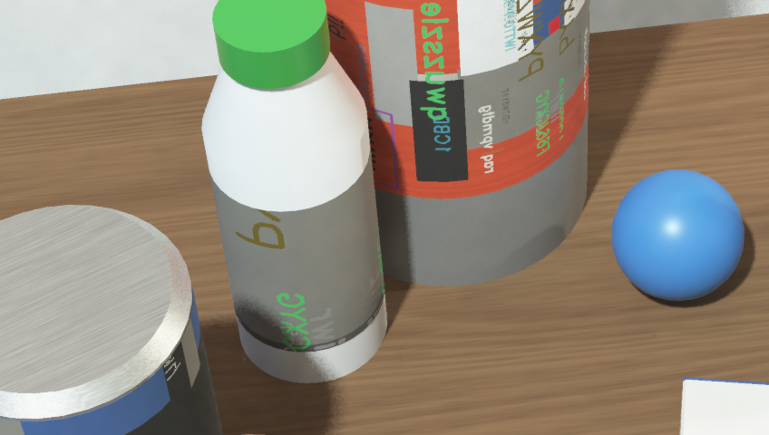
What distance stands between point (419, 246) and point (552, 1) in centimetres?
9.6

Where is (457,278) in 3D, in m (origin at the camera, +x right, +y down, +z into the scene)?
(0.023, 0.019, 0.625)

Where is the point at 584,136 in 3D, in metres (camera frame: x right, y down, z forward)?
(0.062, -0.025, 0.624)

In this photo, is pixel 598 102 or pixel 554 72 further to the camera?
pixel 598 102

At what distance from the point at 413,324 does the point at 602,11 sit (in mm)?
222

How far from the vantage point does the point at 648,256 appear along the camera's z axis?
0.594 m

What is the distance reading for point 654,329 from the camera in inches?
24.05

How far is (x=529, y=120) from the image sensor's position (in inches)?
23.02

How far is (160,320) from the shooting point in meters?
0.465

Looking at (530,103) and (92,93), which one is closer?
(530,103)

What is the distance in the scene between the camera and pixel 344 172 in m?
0.548

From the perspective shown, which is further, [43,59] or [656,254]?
[43,59]

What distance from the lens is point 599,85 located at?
685 mm

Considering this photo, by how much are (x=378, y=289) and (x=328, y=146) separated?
7.1cm

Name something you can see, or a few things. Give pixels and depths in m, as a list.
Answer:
- bottle [294, 192]: 0.544 m

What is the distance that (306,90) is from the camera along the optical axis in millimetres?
532

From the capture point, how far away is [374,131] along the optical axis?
0.585 m

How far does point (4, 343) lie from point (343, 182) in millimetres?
122
